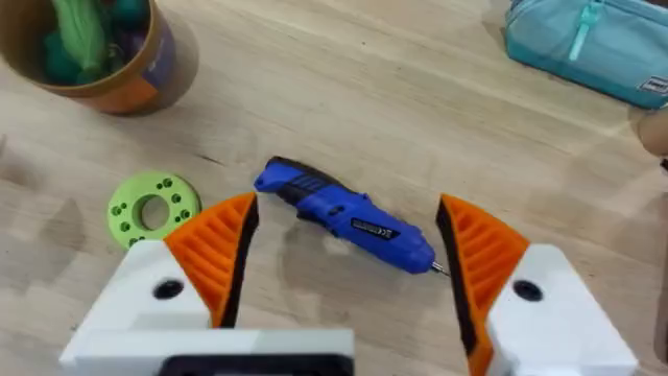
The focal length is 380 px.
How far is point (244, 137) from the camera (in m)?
0.432
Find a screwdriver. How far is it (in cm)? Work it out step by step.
Pixel: (350, 213)
Edge pixels: (263, 170), (435, 259)
Size in the image = √((435 − 263)² + (259 − 170)²) = 194 px
True size ≈ 19.9 cm
Depth = focal length × true size ÷ size in the image = 380 × 19.9 ÷ 194 = 39.0 cm
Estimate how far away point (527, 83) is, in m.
0.465
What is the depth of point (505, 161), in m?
0.450
